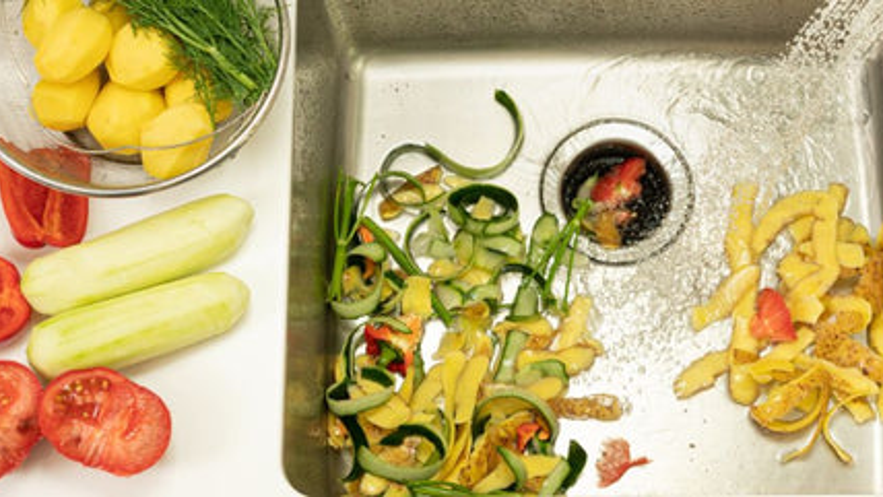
Question: Ignore everything else; how wide is the tomato half seen at x=106, y=421 in mm? Tell me briefly.
Answer: The span of the tomato half seen at x=106, y=421 from edge to edge is 80 mm.

Question: What depth does the camera see the drain hole cover seen at x=634, y=211 at in mm? Tell me briefly.
Answer: The distance between the lens and the drain hole cover seen at x=634, y=211 is 1142 mm.

Question: What's the grasp width for the zucchini seen at x=139, y=254 in mm? Tell me briefly.
Answer: Measured across, the zucchini seen at x=139, y=254 comes to 40 mm.

Question: how far apart the zucchini seen at x=139, y=254 and the drain hole cover seen at x=634, y=211
Measure in mm. Tell me briefly.
Answer: The zucchini seen at x=139, y=254 and the drain hole cover seen at x=634, y=211 are 403 mm apart.

Question: how long the zucchini seen at x=139, y=254 is in mm? Tell me briefly.
Answer: Measured along its longest side, the zucchini seen at x=139, y=254 is about 155 mm.

Question: Give me the width of the drain hole cover seen at x=634, y=211, please. Measure in mm. Tell me briefly.
Answer: The physical width of the drain hole cover seen at x=634, y=211 comes out to 109 mm.

